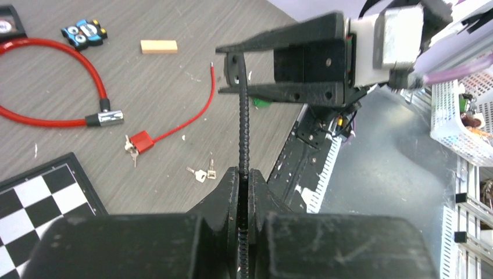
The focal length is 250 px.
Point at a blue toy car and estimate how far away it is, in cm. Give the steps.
Position in the image: (84, 35)
Opposite edges: (69, 42), (101, 27)
Apparent size = √((101 - 69)² + (42 - 27)²) = 35 px
True size ≈ 6.7 cm
Distance = focal length · true size / apparent size = 250 · 6.7 / 35 = 47.9 cm
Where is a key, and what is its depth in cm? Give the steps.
Position in the image: (200, 174)
Opposite edges: (186, 168), (205, 178)
Apparent size = √((205 - 186)² + (178 - 168)²) = 21 px
True size ≈ 4.1 cm
Distance = focal length · true size / apparent size = 250 · 4.1 / 21 = 48.8 cm
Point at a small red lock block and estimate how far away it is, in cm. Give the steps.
Position in the image: (140, 139)
Opposite edges: (137, 133), (147, 149)
Apparent size = √((147 - 137)² + (149 - 133)²) = 19 px
True size ≈ 3.4 cm
Distance = focal length · true size / apparent size = 250 · 3.4 / 19 = 44.7 cm
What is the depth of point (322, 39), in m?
0.228
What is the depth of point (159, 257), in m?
0.032
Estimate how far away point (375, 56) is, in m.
0.211
